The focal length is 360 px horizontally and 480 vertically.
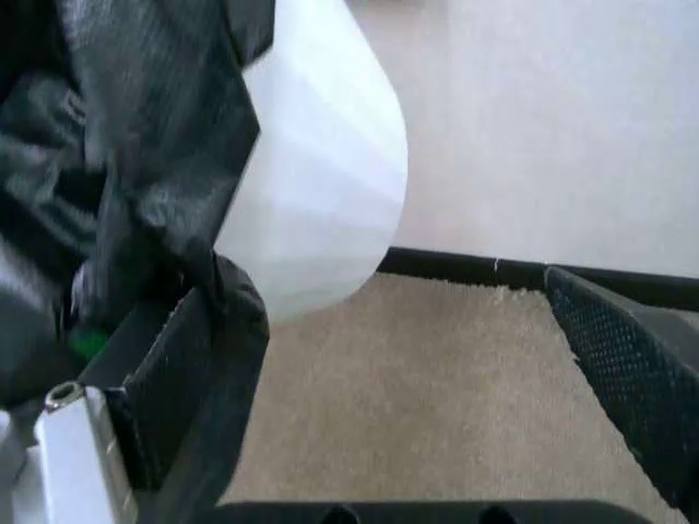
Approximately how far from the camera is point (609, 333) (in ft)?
0.293

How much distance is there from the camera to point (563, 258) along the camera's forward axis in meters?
0.573

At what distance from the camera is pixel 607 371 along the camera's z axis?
90 mm

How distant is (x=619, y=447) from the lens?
0.483 m

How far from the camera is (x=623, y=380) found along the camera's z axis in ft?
0.279
